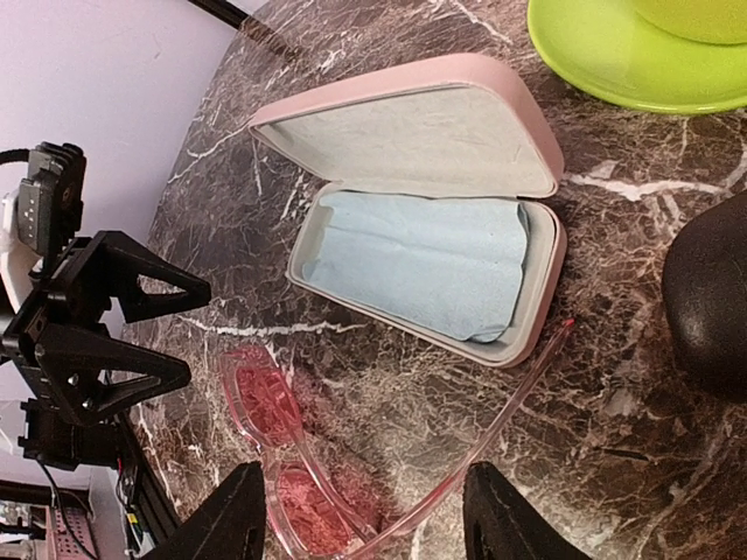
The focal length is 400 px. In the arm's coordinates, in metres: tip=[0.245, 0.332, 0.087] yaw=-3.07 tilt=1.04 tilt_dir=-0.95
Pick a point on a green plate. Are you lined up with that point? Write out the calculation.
Green plate: pixel (598, 43)
Going straight down, the gripper lands at: (491, 458)
Offset right in the image ≈ 0.093 m
Offset up in the image ≈ 0.178 m
Image right, in the arm's axes = (cos(yaw), sin(yaw)) = (cos(-3.07), sin(-3.07)) = (-0.997, -0.072)
Image up, in the arm's axes = (-sin(yaw), cos(yaw)) = (0.072, -0.997)
Move = offset right × image right + offset up × image up = 0.093 × (-0.997, -0.072) + 0.178 × (0.072, -0.997) = (-0.080, -0.184) m
Target = tip + move = (0.245, 0.332) + (-0.080, -0.184) = (0.165, 0.148) m
Length of the move = √((-0.080)² + (-0.184)²) = 0.201 m
Lined up (within 0.02 m)? 0.201 ≥ 0.02, so no
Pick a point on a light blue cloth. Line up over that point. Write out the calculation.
Light blue cloth: pixel (434, 263)
Going straight down, the gripper lands at: (491, 458)
Offset right in the image ≈ -0.019 m
Offset up in the image ≈ 0.093 m
Image right, in the arm's axes = (cos(yaw), sin(yaw)) = (cos(-3.07), sin(-3.07)) = (-0.997, -0.072)
Image up, in the arm's axes = (-sin(yaw), cos(yaw)) = (0.072, -0.997)
Move = offset right × image right + offset up × image up = -0.019 × (-0.997, -0.072) + 0.093 × (0.072, -0.997) = (0.026, -0.091) m
Target = tip + move = (0.245, 0.332) + (0.026, -0.091) = (0.271, 0.241) m
Length of the move = √(0.026² + (-0.091)²) = 0.095 m
Lined up to begin with (within 0.02 m)? 0.095 ≥ 0.02, so no
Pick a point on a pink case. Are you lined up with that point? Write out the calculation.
Pink case: pixel (445, 127)
Going straight down, the gripper lands at: (491, 458)
Offset right in the image ≈ 0.016 m, ignoring height (the point only appears left of the landing spot because of the viewpoint)
Offset up in the image ≈ 0.129 m
Image right, in the arm's axes = (cos(yaw), sin(yaw)) = (cos(-3.07), sin(-3.07)) = (-0.997, -0.072)
Image up, in the arm's axes = (-sin(yaw), cos(yaw)) = (0.072, -0.997)
Move = offset right × image right + offset up × image up = 0.016 × (-0.997, -0.072) + 0.129 × (0.072, -0.997) = (-0.007, -0.130) m
Target = tip + move = (0.245, 0.332) + (-0.007, -0.130) = (0.238, 0.202) m
Length of the move = √((-0.007)² + (-0.130)²) = 0.130 m
Lined up (within 0.02 m)? 0.130 ≥ 0.02, so no
